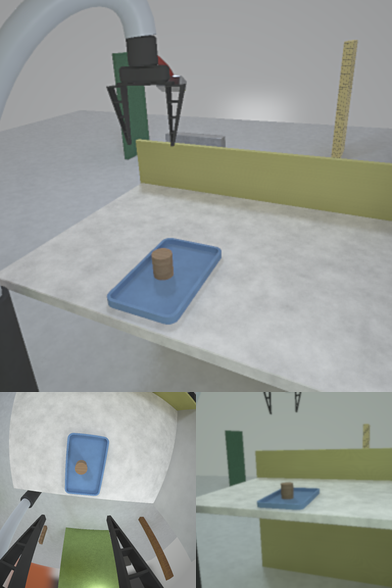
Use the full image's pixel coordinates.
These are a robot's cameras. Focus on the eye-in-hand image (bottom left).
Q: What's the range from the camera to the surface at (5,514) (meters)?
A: 1.208 m.
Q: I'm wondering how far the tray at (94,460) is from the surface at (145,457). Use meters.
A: Estimated: 0.267 m.
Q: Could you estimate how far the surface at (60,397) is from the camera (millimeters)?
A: 245 mm.
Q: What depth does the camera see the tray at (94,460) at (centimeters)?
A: Looks like 41.0 cm.
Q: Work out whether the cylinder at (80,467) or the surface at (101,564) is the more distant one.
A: That's the surface at (101,564).
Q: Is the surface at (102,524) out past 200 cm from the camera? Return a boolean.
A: false
